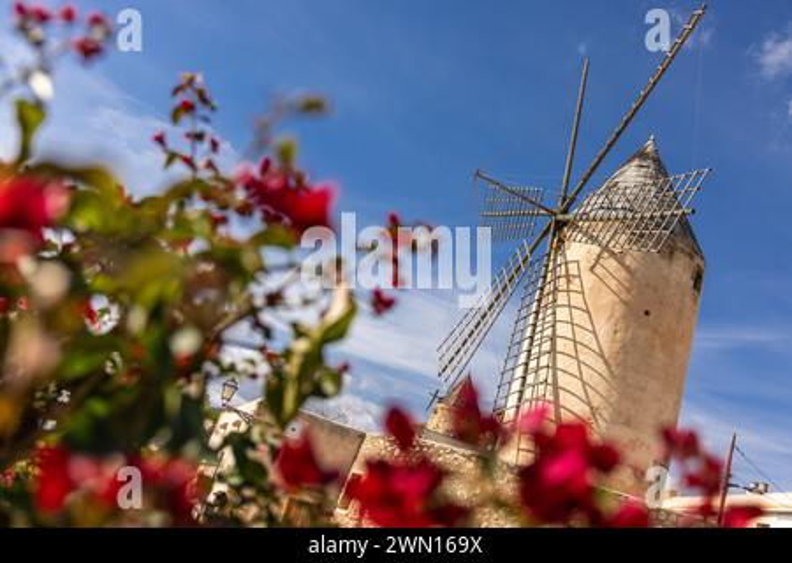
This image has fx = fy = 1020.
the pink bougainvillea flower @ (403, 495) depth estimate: 17.9 inches
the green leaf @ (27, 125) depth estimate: 20.1 inches
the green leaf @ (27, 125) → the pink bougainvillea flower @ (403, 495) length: 10.3 inches
